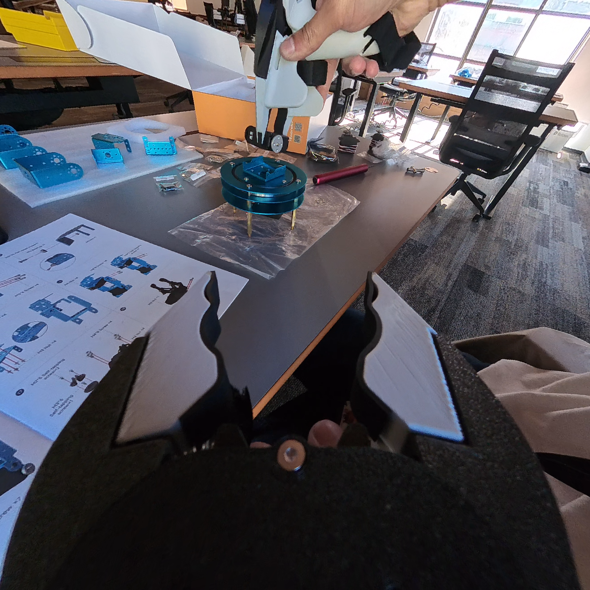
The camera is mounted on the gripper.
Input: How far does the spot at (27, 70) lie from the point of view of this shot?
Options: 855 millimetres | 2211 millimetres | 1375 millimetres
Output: 855 millimetres
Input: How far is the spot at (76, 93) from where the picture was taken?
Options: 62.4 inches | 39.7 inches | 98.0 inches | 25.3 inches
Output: 39.7 inches
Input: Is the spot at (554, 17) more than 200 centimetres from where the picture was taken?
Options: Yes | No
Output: Yes
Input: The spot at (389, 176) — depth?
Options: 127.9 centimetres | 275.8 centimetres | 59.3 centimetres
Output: 59.3 centimetres
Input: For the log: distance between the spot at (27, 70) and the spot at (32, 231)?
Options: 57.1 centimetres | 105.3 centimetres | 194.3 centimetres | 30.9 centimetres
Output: 105.3 centimetres
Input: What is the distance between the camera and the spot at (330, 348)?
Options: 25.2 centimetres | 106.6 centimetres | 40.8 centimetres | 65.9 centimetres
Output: 40.8 centimetres
